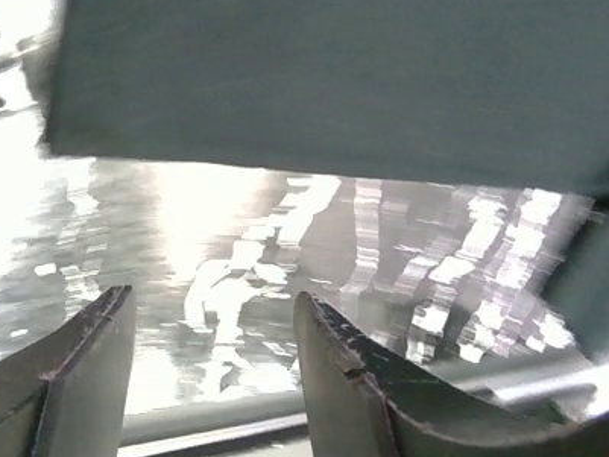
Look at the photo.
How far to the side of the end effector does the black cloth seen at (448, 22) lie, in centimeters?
10.8cm right
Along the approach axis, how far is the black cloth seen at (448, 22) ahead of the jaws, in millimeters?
Roughly 176mm
